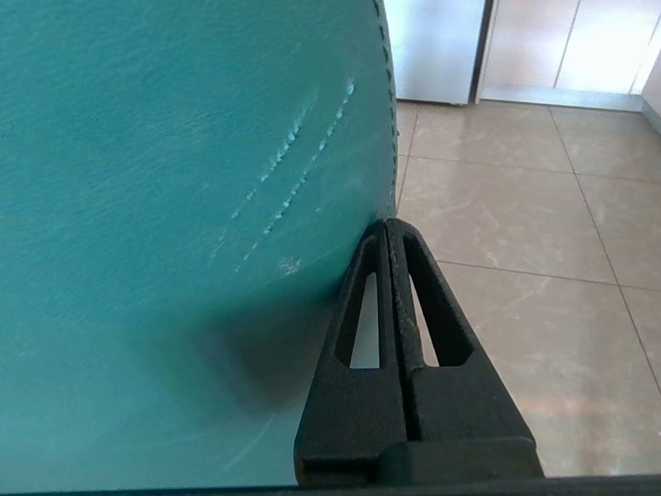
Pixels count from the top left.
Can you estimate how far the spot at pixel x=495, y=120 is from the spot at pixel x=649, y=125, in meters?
0.70 meters

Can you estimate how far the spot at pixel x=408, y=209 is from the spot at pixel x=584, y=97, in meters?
1.18 meters

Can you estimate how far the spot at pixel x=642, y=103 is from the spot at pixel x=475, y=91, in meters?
0.74 meters

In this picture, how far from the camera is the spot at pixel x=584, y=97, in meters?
1.95 meters

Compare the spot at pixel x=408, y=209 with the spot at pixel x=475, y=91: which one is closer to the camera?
the spot at pixel x=408, y=209

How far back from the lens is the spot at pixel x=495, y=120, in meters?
1.98 meters

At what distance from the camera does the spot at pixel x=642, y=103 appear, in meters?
1.91 meters

